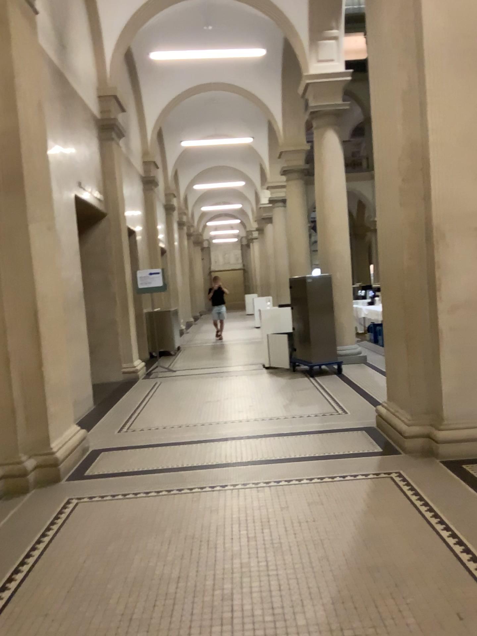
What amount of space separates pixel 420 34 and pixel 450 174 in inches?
43.5

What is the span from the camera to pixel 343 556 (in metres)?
2.66

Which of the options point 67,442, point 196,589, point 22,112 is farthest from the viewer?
point 67,442

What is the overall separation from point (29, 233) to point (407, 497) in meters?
3.38

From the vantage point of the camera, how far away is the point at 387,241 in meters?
4.32

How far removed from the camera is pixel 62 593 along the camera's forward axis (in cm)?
252

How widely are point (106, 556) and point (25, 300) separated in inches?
84.4

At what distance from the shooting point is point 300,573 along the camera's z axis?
8.34ft

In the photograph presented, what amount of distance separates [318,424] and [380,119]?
272 centimetres

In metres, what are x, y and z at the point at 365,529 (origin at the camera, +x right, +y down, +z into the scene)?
(0.70, 1.19, 2.93)

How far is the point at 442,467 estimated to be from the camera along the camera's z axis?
375cm

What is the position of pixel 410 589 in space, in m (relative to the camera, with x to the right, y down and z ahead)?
(0.76, 1.22, 2.35)

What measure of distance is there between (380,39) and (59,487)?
4241 millimetres

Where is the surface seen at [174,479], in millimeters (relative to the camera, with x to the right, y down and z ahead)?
(-489, 1218, 3916)

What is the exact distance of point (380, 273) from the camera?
4.49 metres

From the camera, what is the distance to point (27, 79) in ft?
14.2

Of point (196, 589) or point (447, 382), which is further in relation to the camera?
point (447, 382)

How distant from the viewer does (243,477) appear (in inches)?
152

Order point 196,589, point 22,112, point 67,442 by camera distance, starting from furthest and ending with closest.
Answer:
point 67,442
point 22,112
point 196,589

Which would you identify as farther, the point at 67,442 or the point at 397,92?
the point at 67,442

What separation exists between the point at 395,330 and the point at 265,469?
5.24 ft

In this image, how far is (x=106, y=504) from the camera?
3.57 metres
